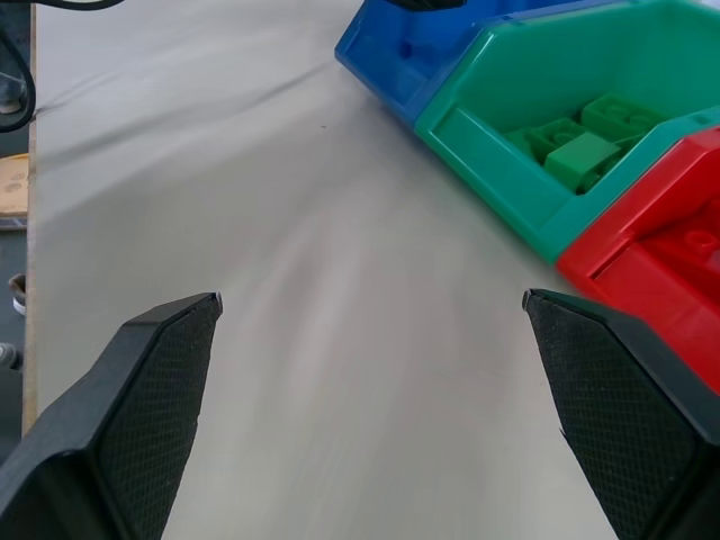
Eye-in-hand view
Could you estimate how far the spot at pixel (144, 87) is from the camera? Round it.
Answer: 36 cm.
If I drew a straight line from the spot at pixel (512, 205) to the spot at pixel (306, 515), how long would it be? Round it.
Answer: 16 cm.
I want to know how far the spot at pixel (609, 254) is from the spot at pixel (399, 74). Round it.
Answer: 17 cm.
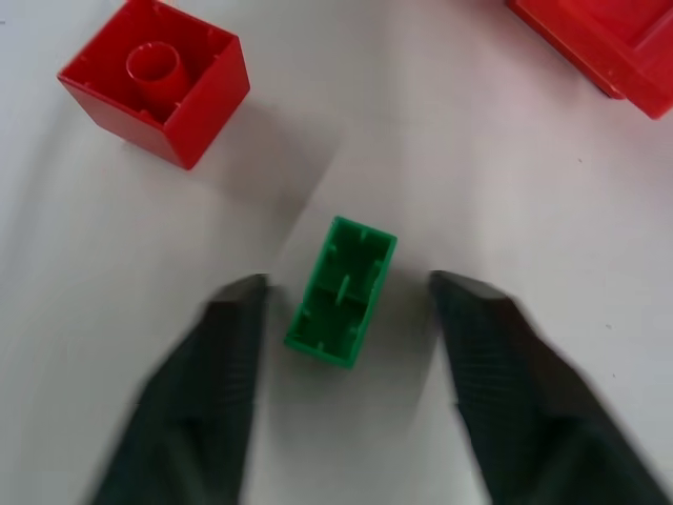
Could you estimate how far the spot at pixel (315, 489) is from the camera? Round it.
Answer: 9 cm.
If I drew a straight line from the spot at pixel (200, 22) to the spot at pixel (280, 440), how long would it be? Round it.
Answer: 10 cm.
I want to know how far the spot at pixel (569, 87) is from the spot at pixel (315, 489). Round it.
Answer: 13 cm.
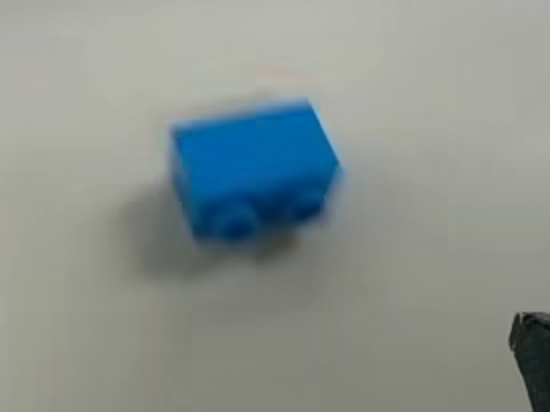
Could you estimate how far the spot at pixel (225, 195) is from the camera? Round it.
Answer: 16 cm.
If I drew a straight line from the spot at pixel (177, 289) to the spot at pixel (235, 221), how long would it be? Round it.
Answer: 2 cm.
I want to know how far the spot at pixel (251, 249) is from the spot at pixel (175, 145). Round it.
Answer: 3 cm.
